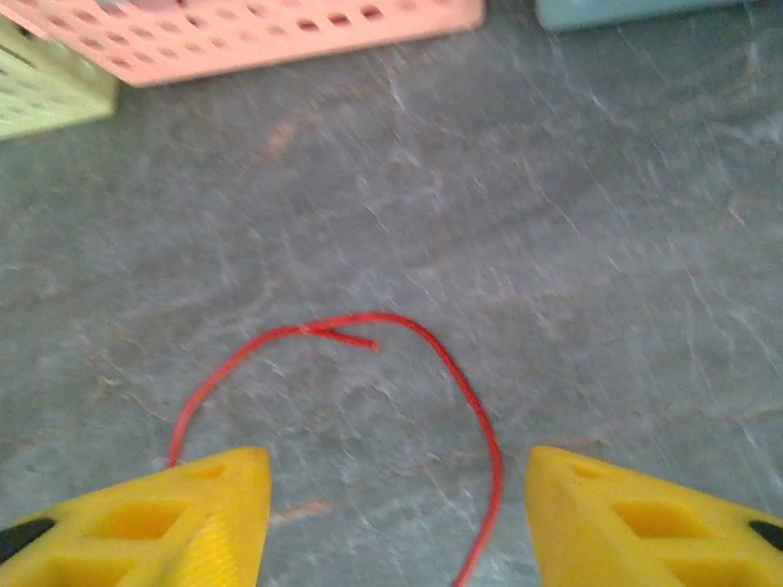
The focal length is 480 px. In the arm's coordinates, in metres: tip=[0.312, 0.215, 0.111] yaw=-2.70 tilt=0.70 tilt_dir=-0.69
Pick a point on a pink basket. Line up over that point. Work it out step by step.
Pink basket: pixel (151, 43)
Where the gripper would land: (482, 421)
Error right in the picture ~ -0.138 m
Error up in the picture ~ 0.166 m
Picture right, in the arm's axes = (cos(yaw), sin(yaw)) = (cos(-2.70), sin(-2.70)) = (-0.904, -0.427)
Picture up, in the arm's axes = (-sin(yaw), cos(yaw)) = (0.427, -0.904)
Move = error right * picture right + error up * picture up = -0.138 * (-0.904, -0.427) + 0.166 * (0.427, -0.904) = (0.196, -0.091) m
New position = tip + move = (0.312, 0.215) + (0.196, -0.091) = (0.508, 0.124) m
Length of the move = sqrt(0.196**2 + (-0.091)**2) = 0.216 m
Lined up before moving (within 0.02 m)? 0.216 >= 0.02, so no
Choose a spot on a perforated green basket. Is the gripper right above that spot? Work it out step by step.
Perforated green basket: pixel (53, 88)
Where the gripper would land: (482, 421)
Error right in the picture ~ -0.202 m
Error up in the picture ~ 0.157 m
Picture right, in the arm's axes = (cos(yaw), sin(yaw)) = (cos(-2.70), sin(-2.70)) = (-0.904, -0.427)
Picture up, in the arm's axes = (-sin(yaw), cos(yaw)) = (0.427, -0.904)
Move = error right * picture right + error up * picture up = -0.202 * (-0.904, -0.427) + 0.157 * (0.427, -0.904) = (0.250, -0.056) m
New position = tip + move = (0.312, 0.215) + (0.250, -0.056) = (0.562, 0.159) m
Length of the move = sqrt(0.250**2 + (-0.056)**2) = 0.256 m
Lined up (within 0.02 m)? 0.256 >= 0.02, so no
